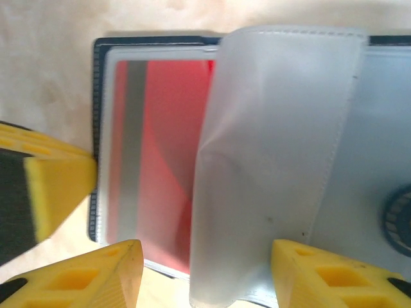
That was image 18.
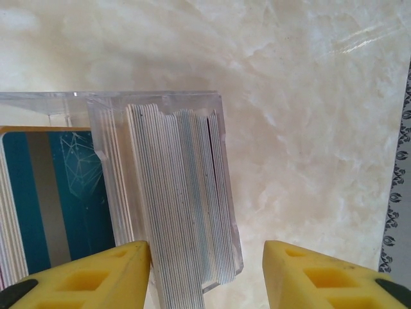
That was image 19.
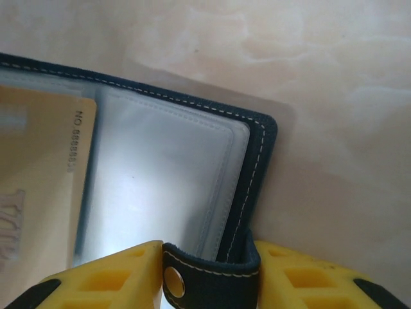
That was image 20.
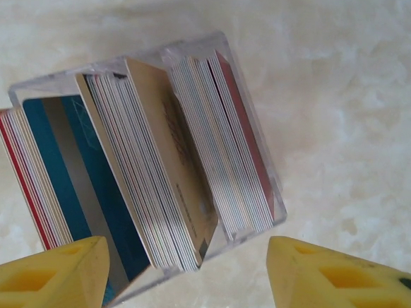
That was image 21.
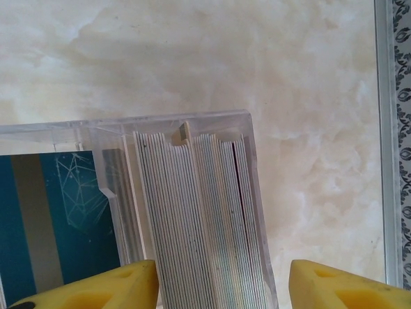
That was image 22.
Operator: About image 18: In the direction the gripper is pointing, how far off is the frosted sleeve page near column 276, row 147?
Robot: 0.4 in.
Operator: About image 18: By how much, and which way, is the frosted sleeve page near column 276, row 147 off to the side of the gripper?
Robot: 0.9 in to the right.
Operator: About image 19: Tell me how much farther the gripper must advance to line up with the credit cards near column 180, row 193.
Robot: 0.4 in.
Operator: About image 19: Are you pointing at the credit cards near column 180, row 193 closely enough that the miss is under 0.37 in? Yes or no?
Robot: No.
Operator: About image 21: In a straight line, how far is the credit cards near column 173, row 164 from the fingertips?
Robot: 1.6 in.
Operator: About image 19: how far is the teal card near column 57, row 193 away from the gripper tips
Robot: 2.2 in.
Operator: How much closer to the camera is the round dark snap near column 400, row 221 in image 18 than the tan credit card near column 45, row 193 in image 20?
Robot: 1.1 in.
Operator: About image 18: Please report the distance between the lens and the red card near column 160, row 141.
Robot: 4.3 in.
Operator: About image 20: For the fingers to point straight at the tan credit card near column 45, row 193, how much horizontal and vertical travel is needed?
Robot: 2.7 in to the left, 0.5 in up.
